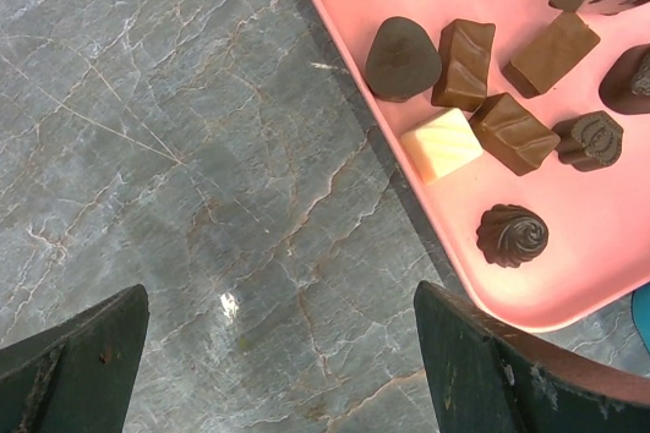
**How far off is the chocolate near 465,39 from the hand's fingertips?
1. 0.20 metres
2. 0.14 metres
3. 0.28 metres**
2

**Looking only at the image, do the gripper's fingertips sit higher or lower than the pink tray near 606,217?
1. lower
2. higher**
1

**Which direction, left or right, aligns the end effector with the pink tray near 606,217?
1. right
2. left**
1

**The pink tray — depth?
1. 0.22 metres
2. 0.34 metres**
1

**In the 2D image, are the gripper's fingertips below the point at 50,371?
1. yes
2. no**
2

